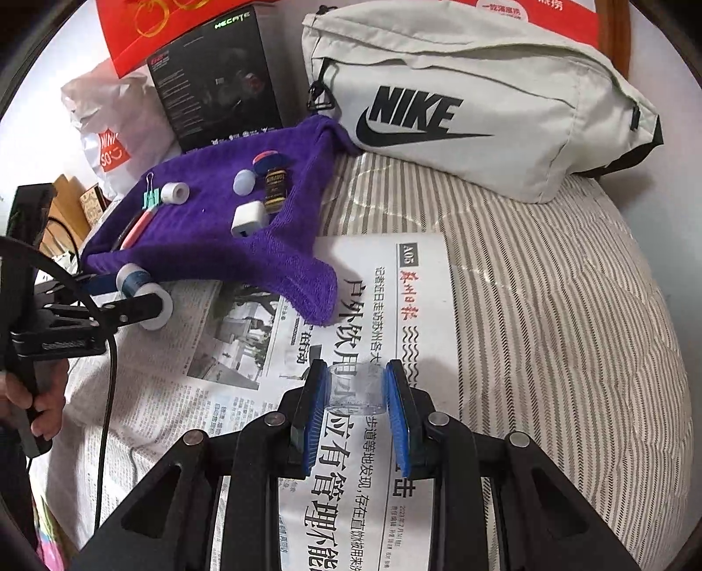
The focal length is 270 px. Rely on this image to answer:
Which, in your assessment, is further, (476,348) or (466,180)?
(466,180)

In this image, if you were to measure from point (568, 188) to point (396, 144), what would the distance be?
0.22 m

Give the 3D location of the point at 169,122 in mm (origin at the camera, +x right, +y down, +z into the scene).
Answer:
(-337, -316, 318)

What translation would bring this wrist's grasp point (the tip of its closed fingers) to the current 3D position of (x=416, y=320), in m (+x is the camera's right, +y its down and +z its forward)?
(0.034, -0.024, 0.029)

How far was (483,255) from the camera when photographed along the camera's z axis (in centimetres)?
18.8

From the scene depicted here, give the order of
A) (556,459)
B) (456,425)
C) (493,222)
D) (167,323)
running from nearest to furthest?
(456,425) < (556,459) < (167,323) < (493,222)

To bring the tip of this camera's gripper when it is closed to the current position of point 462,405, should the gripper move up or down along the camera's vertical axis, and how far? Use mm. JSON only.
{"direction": "down", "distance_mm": 22}

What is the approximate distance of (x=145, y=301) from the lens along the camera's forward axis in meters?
0.16

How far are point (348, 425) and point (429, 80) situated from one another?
0.897 feet

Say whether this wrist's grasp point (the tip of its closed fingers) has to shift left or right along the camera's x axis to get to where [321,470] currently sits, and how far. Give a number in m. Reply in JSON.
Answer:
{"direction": "left", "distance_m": 0.019}

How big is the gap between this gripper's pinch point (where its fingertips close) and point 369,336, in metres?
0.03

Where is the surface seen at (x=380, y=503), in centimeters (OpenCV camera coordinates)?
(1.1, 10.0, 10.5)

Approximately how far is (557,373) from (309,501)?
162mm

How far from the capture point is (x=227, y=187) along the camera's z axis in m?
0.28

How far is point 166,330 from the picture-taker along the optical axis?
0.18 metres

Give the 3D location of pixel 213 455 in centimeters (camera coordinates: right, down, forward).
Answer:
(-4.4, 4.7, 6.3)

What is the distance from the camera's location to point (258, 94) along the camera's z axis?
0.960ft

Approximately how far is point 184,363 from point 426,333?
168 mm

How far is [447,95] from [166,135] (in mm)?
465

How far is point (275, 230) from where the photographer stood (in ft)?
0.54

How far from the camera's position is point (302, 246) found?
0.18m

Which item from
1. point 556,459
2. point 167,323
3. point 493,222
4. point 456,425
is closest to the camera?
point 456,425

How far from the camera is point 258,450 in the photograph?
0.06m

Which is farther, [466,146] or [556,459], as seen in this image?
[466,146]

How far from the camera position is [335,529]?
0.315 feet

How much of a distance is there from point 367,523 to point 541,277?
0.20 metres

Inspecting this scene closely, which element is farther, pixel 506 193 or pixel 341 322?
pixel 506 193
